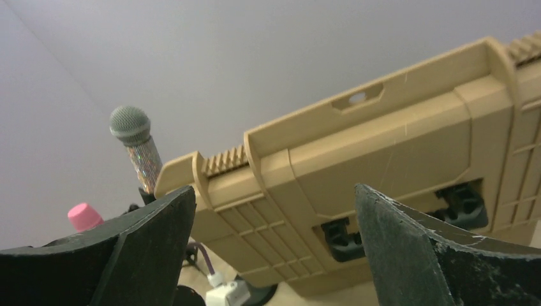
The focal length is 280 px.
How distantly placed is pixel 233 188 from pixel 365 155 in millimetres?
117

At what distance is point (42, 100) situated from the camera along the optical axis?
743 mm

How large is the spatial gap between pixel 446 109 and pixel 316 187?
0.388ft

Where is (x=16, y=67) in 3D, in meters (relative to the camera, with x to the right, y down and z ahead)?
(-0.667, -0.231, 0.706)

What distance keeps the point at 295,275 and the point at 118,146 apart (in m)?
0.806

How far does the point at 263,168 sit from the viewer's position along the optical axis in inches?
9.63

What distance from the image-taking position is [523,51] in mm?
195

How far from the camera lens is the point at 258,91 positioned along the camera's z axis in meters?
0.680

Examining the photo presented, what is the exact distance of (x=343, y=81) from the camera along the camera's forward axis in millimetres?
606

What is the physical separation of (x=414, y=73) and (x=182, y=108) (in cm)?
68.1

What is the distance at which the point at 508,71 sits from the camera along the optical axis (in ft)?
0.625

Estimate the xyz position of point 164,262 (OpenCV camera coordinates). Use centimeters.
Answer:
(-4.2, 4.0, 10.3)

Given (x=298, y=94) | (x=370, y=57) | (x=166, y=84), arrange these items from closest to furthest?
(x=370, y=57) → (x=298, y=94) → (x=166, y=84)

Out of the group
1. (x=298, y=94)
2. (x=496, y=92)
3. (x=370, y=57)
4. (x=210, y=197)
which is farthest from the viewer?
(x=298, y=94)

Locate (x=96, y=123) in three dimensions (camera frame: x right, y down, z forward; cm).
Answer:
(-56.4, -10.6, 86.5)

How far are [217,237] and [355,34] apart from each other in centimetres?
45.4

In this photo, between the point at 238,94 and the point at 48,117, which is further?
the point at 48,117

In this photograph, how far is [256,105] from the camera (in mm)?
711

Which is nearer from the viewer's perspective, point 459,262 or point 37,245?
point 459,262

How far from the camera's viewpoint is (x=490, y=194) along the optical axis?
0.265 meters

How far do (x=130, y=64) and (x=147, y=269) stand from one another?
0.767 metres

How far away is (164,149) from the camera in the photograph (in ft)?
3.059

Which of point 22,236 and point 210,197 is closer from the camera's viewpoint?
point 210,197
